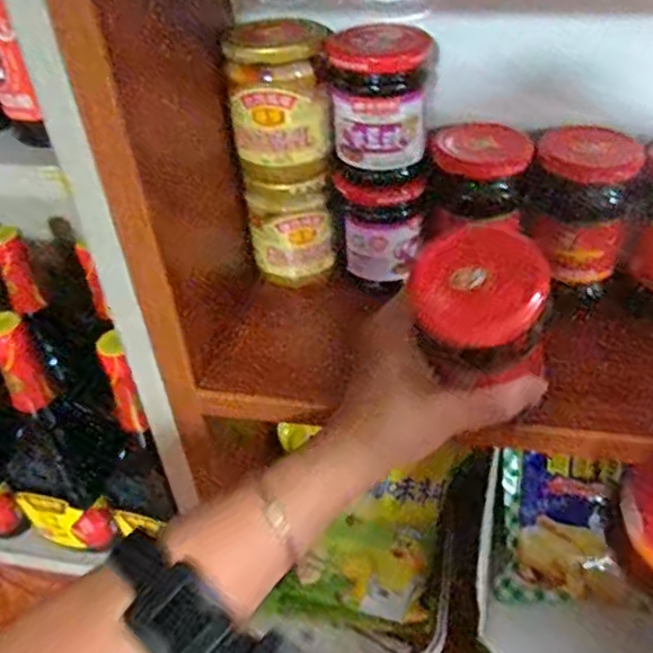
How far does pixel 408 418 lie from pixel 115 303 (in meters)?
0.18

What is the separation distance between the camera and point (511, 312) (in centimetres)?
30.2

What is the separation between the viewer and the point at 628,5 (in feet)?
1.31

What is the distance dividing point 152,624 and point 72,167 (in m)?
0.22

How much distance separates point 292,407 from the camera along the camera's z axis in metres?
0.42

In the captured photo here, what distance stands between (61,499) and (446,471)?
333mm

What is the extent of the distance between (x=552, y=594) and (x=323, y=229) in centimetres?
37.6

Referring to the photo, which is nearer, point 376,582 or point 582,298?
point 582,298

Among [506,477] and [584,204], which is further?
[506,477]

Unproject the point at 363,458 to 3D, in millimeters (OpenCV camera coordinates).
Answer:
(19, 66, 347)

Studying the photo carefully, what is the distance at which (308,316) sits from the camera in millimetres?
525

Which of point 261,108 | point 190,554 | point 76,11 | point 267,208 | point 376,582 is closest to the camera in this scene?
point 76,11

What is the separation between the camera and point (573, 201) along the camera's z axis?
0.42 m

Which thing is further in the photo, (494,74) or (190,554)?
(494,74)

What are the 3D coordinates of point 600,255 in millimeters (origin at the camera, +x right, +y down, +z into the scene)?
(180, -47, 434)

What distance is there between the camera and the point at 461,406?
34.1 cm

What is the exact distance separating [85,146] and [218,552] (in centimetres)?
20.6

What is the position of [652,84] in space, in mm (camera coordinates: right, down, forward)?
(220, -163, 434)

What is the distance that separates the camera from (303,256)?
0.49 meters

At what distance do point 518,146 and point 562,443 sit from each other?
18.9cm

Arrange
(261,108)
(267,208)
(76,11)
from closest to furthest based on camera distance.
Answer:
(76,11), (261,108), (267,208)

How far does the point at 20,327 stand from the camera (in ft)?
1.72

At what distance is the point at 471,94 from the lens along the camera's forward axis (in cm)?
43.7
